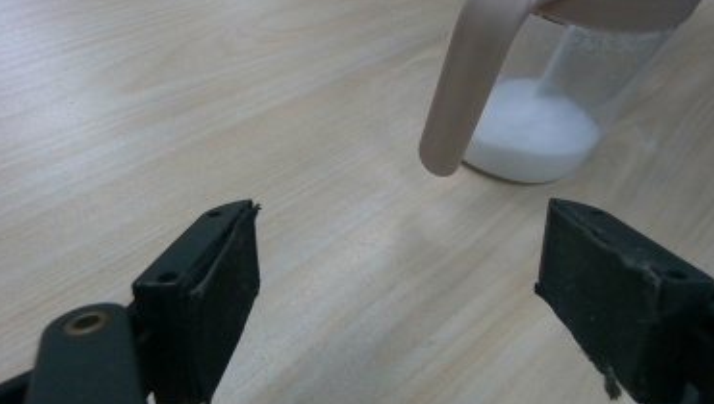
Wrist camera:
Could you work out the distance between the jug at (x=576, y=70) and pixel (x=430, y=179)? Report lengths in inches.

2.9in

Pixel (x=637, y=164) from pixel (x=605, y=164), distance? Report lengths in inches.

0.7in

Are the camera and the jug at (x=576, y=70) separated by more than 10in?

no

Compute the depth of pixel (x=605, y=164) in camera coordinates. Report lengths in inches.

8.1in

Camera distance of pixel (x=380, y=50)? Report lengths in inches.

10.0in

